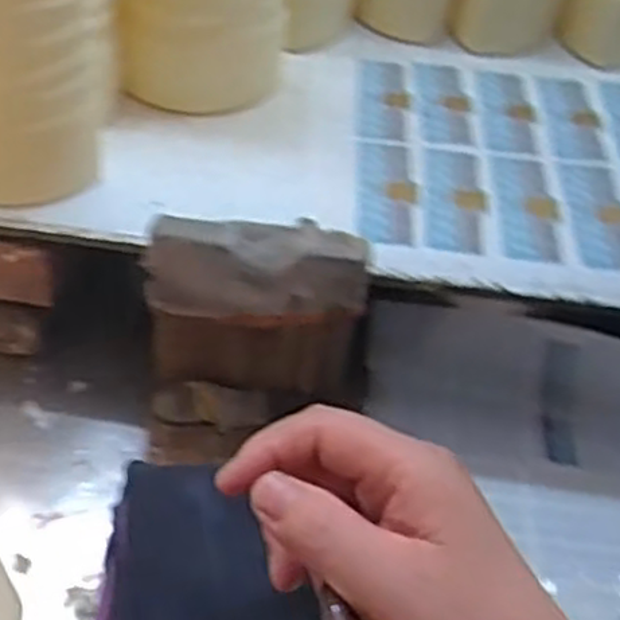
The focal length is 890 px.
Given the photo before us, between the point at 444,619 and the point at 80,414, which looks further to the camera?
the point at 80,414

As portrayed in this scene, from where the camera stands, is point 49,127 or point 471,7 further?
point 471,7

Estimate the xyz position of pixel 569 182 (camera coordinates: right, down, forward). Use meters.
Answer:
(0.162, -0.082, 0.580)

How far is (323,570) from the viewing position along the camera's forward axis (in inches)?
11.92

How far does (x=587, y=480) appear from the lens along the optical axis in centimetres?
60.9

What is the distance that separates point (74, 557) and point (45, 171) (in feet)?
0.73

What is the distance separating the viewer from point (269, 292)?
502 mm

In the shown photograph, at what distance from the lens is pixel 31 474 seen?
549 millimetres

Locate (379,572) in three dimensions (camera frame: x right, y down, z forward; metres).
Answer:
(0.021, 0.082, 0.297)

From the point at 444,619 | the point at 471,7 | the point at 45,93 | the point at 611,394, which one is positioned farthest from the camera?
the point at 471,7

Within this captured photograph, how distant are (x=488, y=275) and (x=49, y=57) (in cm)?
27.2

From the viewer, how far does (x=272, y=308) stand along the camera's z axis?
50.6 cm

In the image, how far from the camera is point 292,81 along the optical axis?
2.054 feet

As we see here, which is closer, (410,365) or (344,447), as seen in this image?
(344,447)

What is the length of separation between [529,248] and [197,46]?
241 mm

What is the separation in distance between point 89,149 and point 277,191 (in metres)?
0.12

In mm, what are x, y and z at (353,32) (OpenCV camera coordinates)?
(33, -213, 677)

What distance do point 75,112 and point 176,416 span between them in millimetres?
196

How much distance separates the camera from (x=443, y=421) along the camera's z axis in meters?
0.61

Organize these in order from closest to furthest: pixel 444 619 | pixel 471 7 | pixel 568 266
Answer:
pixel 444 619
pixel 568 266
pixel 471 7

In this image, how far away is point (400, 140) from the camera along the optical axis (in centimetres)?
59.4

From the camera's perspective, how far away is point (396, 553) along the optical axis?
0.983ft

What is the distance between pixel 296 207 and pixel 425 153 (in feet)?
0.34
